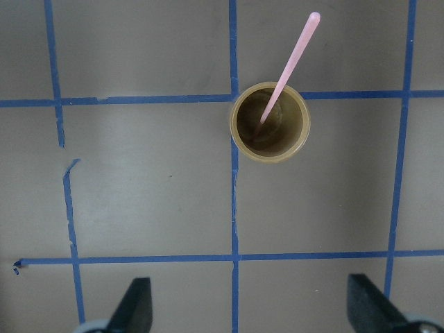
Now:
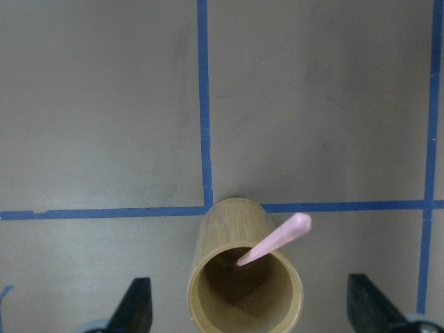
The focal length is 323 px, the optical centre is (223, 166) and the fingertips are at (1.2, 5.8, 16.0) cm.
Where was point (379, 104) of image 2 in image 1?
[369, 11]
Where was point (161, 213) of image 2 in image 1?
[197, 100]
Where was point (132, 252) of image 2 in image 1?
[175, 131]
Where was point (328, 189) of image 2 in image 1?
[328, 81]
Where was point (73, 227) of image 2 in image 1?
[128, 111]
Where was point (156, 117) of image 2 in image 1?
[194, 21]
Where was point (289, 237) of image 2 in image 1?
[304, 42]
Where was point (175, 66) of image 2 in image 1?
out of view
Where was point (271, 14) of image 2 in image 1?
out of view
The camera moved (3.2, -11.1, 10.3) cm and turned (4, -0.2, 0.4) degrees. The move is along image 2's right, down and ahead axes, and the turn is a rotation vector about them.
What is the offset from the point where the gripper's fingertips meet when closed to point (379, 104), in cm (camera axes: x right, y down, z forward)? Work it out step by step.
In image 1: (369, 11)
Lens distortion: small
Corrected for the turn = (369, 11) rotated by (-4, 0.2, -0.4) degrees = (365, 37)
Shift in y = 37 - 104 = -67 px
Pixels from centre = 37 - 166 = -129 px
Depth = (focal length × move down - pixels from centre × move ahead) / shift = (323 × (-11.1) - (-129) × 10.3) / (-67) = (-3585.3 - (-1328.7)) / (-67) = -2256.6 / (-67) = 33.7 cm
Right of the camera = (x - centre x) × depth / focal length = (379 - 223) × 33.7 / 323 = 16.3 cm
Down from the camera = (y - centre y) × depth / focal length = (104 - 166) × 33.7 / 323 = -6.5 cm
Offset = (right, down, depth) - fingertips = (16.3, -6.5, 33.7) - (1.2, 5.8, 16.0) = (15.1, -12.3, 17.7) cm
Would the fingertips close on that exact spot? no
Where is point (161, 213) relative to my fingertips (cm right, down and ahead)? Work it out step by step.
In image 1: (197, 100)
Lens distortion: small
Corrected for the turn = (197, 100) rotated by (-4, 0.2, -0.4) degrees = (198, 123)
Shift in y = 123 - 213 = -90 px
Pixels from centre = 123 - 166 = -43 px
Depth = (focal length × move down - pixels from centre × move ahead) / shift = (323 × (-11.1) - (-43) × 10.3) / (-90) = (-3585.3 - (-442.9)) / (-90) = -3142.4 / (-90) = 34.9 cm
Right of the camera = (x - centre x) × depth / focal length = (161 - 223) × 34.9 / 323 = -6.7 cm
Down from the camera = (y - centre y) × depth / focal length = (213 - 166) × 34.9 / 323 = 5.1 cm
Offset = (right, down, depth) - fingertips = (-6.7, 5.1, 34.9) - (1.2, 5.8, 16.0) = (-7.9, -0.7, 18.9) cm
Would the fingertips close on that exact spot? no
